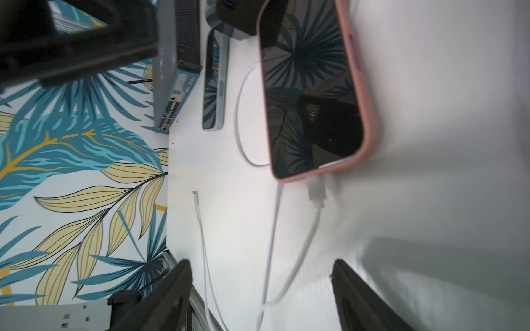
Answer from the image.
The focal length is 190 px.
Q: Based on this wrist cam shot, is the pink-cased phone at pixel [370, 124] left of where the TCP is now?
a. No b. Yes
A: a.
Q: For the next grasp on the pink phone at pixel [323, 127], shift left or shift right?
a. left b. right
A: b.
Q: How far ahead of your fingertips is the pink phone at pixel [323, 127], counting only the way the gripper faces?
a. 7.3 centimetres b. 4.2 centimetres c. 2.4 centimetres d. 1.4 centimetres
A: b.
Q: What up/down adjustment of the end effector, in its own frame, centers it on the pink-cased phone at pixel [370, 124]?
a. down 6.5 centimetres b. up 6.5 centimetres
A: b.
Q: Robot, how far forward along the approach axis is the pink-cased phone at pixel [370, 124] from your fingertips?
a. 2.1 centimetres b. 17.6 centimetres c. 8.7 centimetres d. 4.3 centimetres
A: a.
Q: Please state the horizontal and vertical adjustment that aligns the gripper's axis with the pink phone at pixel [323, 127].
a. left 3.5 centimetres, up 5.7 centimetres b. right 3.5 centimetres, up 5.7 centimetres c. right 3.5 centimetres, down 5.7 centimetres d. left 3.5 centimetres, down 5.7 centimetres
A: b.
